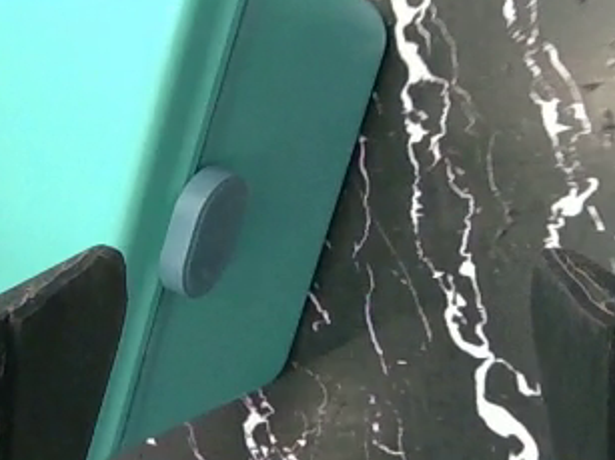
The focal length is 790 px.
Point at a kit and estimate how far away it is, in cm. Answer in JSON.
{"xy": [47, 167], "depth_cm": 27.2}
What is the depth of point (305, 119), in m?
0.33
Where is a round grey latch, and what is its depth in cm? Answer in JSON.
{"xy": [207, 231], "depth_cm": 27.4}
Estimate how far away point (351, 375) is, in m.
0.39
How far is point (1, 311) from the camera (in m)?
0.10
